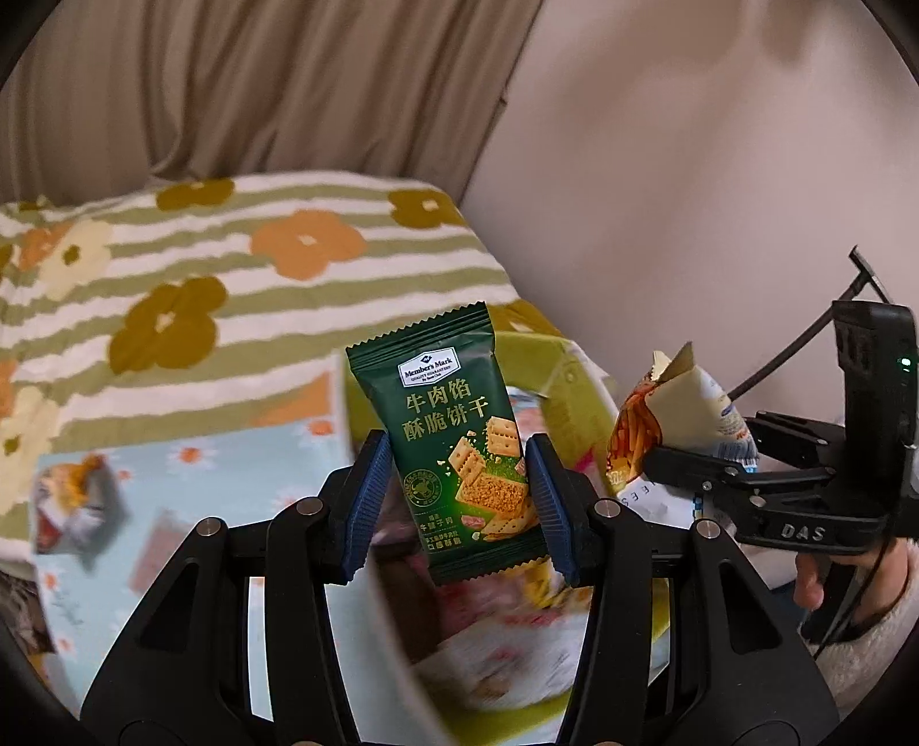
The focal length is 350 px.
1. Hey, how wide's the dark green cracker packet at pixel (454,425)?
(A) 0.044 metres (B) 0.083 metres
A
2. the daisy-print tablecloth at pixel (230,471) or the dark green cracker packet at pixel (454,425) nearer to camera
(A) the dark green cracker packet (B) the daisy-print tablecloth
A
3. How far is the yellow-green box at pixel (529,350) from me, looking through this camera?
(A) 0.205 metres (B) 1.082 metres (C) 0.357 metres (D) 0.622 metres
C
